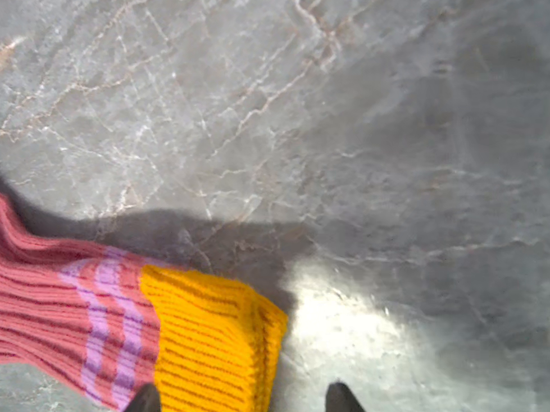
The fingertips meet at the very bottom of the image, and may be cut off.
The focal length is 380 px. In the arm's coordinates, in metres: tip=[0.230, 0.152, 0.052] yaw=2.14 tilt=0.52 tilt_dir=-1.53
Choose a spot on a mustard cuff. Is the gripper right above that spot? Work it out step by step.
Mustard cuff: pixel (212, 349)
Going straight down, the gripper lands at: (290, 331)
Gap right in the picture ≈ -0.023 m
Gap up in the picture ≈ -0.004 m
Picture right, in the arm's axes = (cos(yaw), sin(yaw)) = (cos(2.14), sin(2.14)) = (-0.539, 0.842)
Picture up, in the arm's axes = (-sin(yaw), cos(yaw)) = (-0.842, -0.539)
Move = gap right × picture right + gap up × picture up = -0.023 × (-0.539, 0.842) + (-0.004) × (-0.842, -0.539) = (0.016, -0.017) m
Goal = tip + move = (0.230, 0.152) + (0.016, -0.017) = (0.246, 0.135) m
Distance to move = √(0.016² + (-0.017)²) = 0.023 m
Lined up (within 0.02 m)? 0.023 ≥ 0.02, so no
